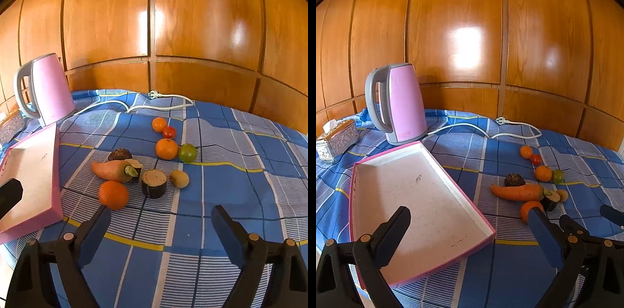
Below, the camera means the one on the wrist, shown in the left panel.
Between the spot at pixel (231, 248) and the green fruit located at (187, 152), the one that comes first in depth is the spot at pixel (231, 248).
By my estimate, the spot at pixel (52, 99) is 34 cm from the camera.
From the spot at pixel (249, 140) to the green fruit located at (187, 152) it is 19 cm.
In this image, the depth of the spot at pixel (120, 88) is roughly 51 cm.
The camera is separated from the spot at pixel (238, 106) by 46 cm.
